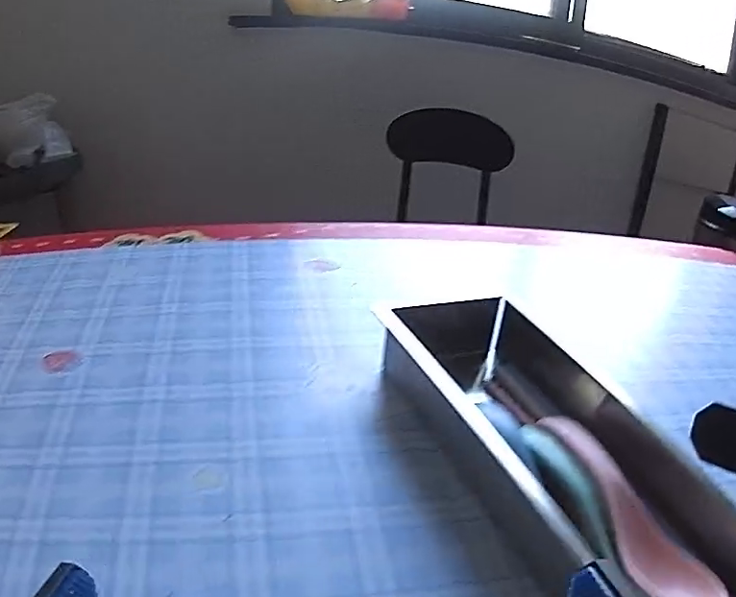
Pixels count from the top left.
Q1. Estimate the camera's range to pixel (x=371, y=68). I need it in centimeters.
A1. 119.7

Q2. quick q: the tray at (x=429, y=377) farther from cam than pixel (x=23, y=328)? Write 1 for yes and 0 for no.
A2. 0

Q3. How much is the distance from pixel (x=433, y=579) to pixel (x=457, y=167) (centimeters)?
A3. 114.9

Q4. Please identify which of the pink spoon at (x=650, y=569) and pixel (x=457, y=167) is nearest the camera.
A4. pink spoon at (x=650, y=569)

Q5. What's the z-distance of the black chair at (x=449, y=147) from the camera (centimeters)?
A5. 112.5

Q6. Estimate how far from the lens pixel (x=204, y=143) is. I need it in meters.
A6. 1.184

